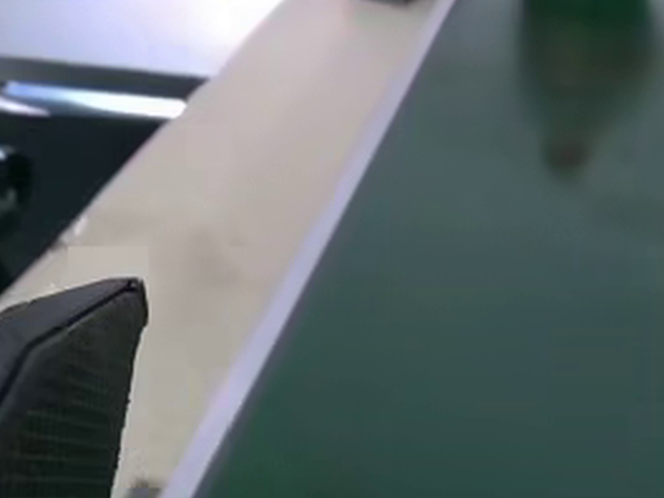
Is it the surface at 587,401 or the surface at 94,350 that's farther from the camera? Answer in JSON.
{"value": "surface at 587,401"}
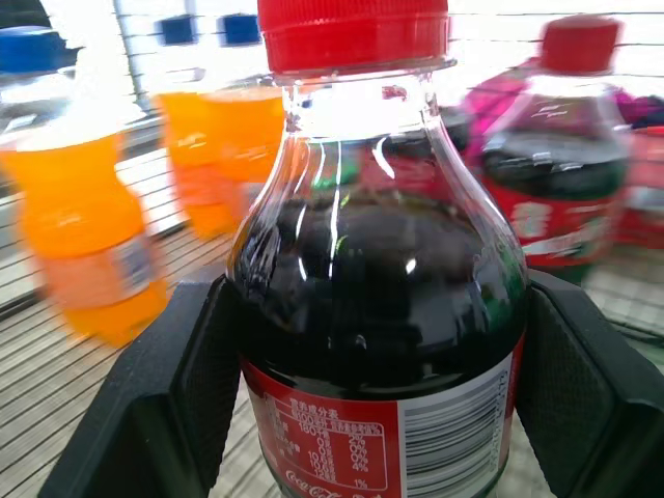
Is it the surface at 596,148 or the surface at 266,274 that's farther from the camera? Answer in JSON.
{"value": "surface at 596,148"}
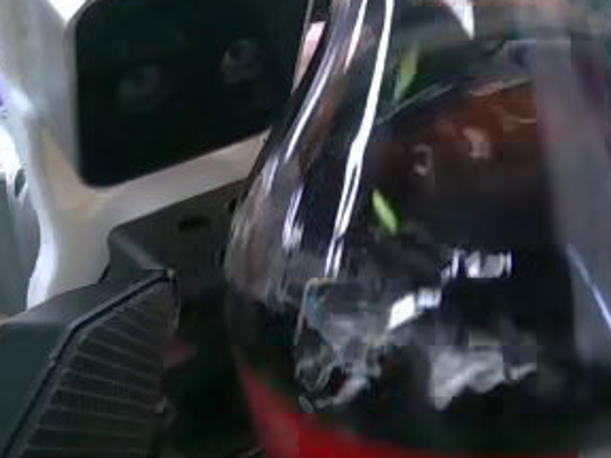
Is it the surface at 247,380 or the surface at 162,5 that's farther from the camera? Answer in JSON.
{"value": "surface at 162,5"}
